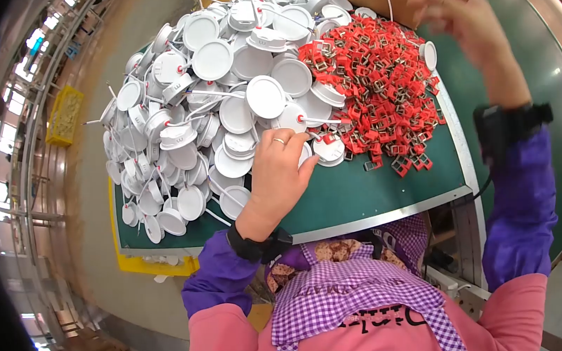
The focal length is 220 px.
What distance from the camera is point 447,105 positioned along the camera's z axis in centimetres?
36.8

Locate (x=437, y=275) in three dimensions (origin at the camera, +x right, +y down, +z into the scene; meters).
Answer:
(0.486, 0.342, 0.506)

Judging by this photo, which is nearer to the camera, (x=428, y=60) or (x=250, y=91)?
(x=250, y=91)

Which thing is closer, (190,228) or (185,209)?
(185,209)

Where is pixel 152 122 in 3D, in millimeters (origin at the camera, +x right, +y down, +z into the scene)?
(-231, -86, 324)

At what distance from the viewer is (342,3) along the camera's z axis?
0.429 meters

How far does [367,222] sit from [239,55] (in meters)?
0.379

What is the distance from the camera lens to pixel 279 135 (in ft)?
0.974

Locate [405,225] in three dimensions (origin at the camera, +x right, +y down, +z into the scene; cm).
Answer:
(30.7, 13.3, 46.7)

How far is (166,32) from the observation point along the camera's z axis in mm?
324

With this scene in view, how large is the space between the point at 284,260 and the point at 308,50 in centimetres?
42.4

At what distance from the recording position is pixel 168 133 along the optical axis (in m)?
0.318

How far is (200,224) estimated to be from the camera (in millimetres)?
449

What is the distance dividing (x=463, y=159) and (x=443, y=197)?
0.334 ft

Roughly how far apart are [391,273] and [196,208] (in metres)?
0.376

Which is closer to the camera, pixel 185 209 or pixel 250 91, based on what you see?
pixel 250 91

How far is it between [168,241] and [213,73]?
1.317 ft

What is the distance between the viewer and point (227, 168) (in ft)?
1.275

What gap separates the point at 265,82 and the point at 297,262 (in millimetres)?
358

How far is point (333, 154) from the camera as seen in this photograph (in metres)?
0.392

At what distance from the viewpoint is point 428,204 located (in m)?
0.361

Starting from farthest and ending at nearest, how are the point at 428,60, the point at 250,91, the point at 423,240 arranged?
the point at 423,240 → the point at 428,60 → the point at 250,91

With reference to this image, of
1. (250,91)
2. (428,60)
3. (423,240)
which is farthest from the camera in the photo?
(423,240)
